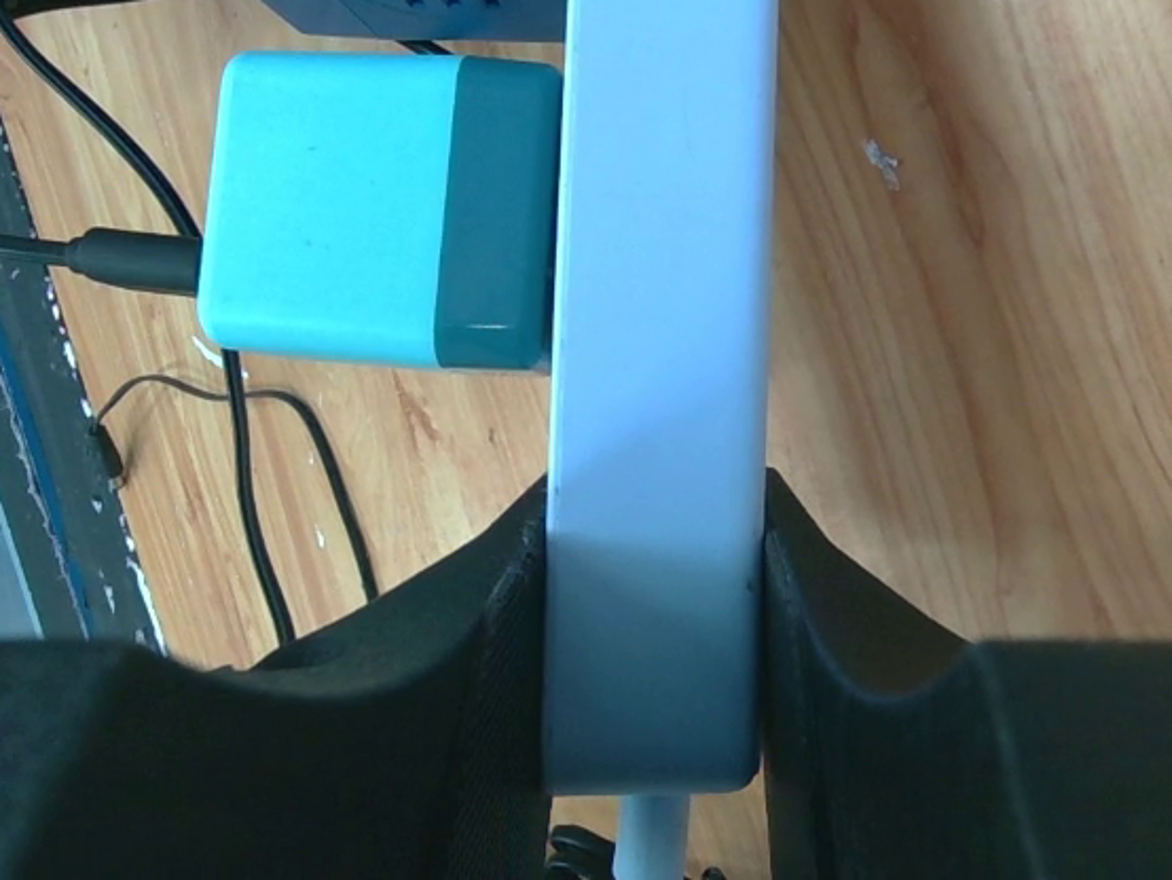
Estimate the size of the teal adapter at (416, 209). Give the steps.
Physical span ≈ 4.4 cm
Edges: (211, 198), (555, 218)
Span in the image = √((555 − 211)² + (218 − 198)²) = 345 px
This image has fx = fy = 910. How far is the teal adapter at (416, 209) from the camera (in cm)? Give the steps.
Distance from the camera = focal length × physical span ÷ span in the image = 910 × 4.4 ÷ 345 = 11.6 cm
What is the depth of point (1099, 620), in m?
0.16
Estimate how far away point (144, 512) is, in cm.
35.9
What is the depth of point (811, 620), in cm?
8.6
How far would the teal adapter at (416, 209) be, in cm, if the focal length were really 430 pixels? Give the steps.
Distance from the camera = focal length × physical span ÷ span in the image = 430 × 4.4 ÷ 345 = 5.5 cm
